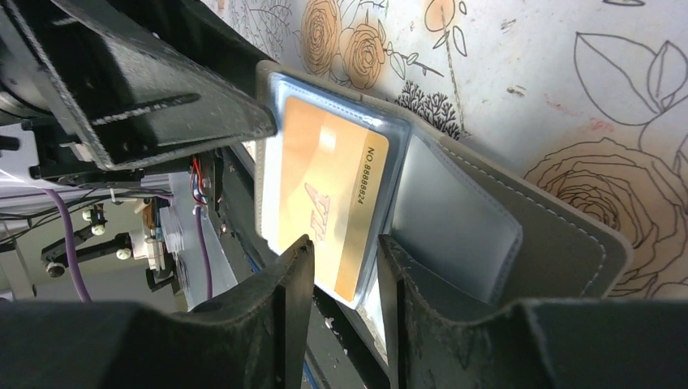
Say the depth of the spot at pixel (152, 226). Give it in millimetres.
924 millimetres
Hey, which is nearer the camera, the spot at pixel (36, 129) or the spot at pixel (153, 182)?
the spot at pixel (36, 129)
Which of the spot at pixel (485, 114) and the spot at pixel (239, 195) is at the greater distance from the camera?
the spot at pixel (239, 195)
